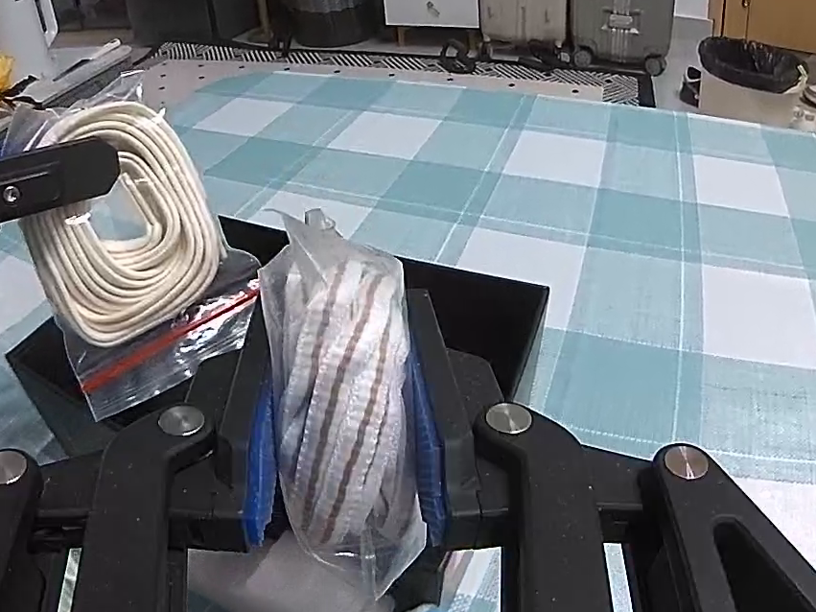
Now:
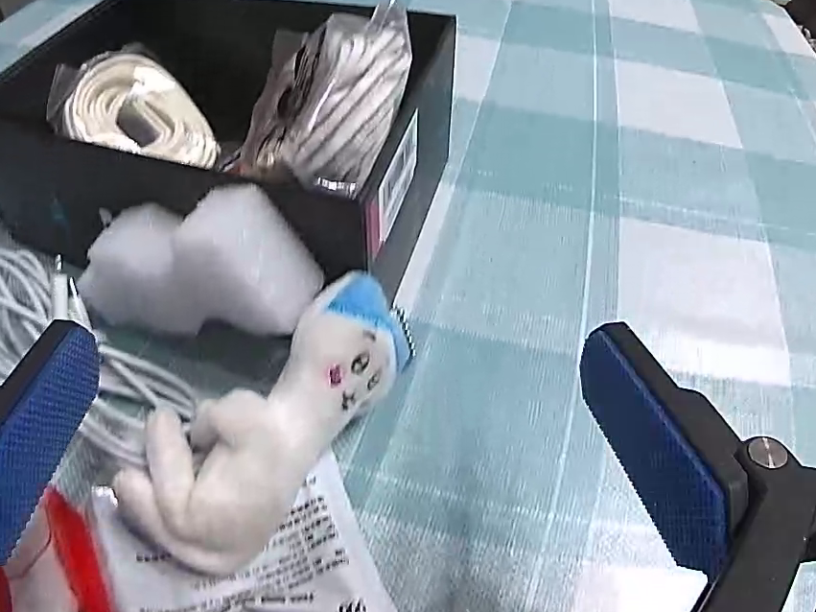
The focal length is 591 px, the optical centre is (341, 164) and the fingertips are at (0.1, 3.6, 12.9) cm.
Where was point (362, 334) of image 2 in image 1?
out of view
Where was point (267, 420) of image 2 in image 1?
out of view
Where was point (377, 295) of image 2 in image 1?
out of view
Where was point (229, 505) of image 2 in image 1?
out of view
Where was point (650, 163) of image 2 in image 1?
[732, 399]
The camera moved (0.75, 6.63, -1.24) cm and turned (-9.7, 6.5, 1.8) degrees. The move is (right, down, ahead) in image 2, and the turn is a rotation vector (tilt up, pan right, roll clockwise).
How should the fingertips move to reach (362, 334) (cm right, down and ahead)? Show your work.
Same point in image 1: out of view, so can't triangulate
Depth ≈ 14.6 cm
Right of the camera = (x - centre x) * depth / focal length = (362 - 341) * 14.6 / 591 = 0.5 cm
Down from the camera = (y - centre y) * depth / focal length = (334 - 164) * 14.6 / 591 = 4.2 cm
From the fingertips = (right, down, depth) - fingertips = (0.5, 4.2, 14.6) - (0.1, 3.6, 12.9) = (0.4, 0.6, 1.7) cm
Would closing now pinch that exact spot? maybe
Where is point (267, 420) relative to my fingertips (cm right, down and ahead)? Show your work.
Same point in image 1: out of view, so can't triangulate
Depth ≈ 13.4 cm
Right of the camera ≈ -1.8 cm
Down from the camera ≈ 6.3 cm
From the fingertips = (right, down, depth) - fingertips = (-1.8, 6.3, 13.4) - (0.1, 3.6, 12.9) = (-1.9, 2.7, 0.5) cm
Would closing now pinch that exact spot? no
